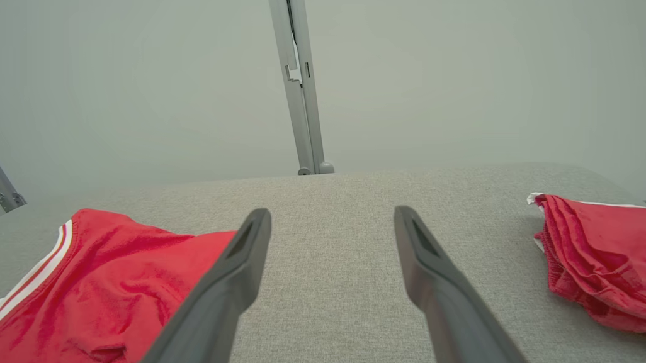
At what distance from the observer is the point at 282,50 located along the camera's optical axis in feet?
2.385

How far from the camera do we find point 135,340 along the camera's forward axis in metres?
0.238

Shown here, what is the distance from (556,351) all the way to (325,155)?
682 millimetres

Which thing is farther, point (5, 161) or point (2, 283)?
point (5, 161)

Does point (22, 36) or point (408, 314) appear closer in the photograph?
point (408, 314)

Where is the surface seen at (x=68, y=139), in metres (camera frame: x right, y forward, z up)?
(-0.740, 0.881, 0.123)

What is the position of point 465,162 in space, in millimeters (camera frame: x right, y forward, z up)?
(373, 820, 49)

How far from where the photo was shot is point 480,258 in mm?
308

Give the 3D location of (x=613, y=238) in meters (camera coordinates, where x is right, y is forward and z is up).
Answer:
(0.223, 0.232, -0.044)

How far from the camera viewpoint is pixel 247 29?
2.327ft

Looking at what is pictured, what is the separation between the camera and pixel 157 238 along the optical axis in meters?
0.351

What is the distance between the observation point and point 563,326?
23.8 cm

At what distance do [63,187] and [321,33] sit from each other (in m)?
0.929

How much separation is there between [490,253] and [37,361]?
16.30 inches

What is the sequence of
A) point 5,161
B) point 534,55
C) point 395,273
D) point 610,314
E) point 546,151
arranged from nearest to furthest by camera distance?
point 610,314 → point 395,273 → point 534,55 → point 546,151 → point 5,161

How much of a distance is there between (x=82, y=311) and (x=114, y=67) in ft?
2.368

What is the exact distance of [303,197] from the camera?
17.79 inches

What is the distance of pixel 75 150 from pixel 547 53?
1.258 m

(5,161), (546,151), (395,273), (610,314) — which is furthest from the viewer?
(5,161)

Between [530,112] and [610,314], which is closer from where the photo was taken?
[610,314]

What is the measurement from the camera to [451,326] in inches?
2.66

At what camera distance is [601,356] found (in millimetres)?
213

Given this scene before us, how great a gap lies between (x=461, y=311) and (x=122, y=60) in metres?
0.932
